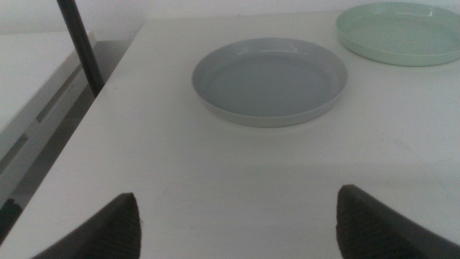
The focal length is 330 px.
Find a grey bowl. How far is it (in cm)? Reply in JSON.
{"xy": [269, 80], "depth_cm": 41.4}
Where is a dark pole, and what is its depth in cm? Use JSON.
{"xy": [80, 47], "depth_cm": 40.6}
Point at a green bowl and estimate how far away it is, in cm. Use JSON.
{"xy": [402, 32], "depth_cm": 50.2}
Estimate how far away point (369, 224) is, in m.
0.094
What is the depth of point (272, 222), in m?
0.256
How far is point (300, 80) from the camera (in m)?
0.409
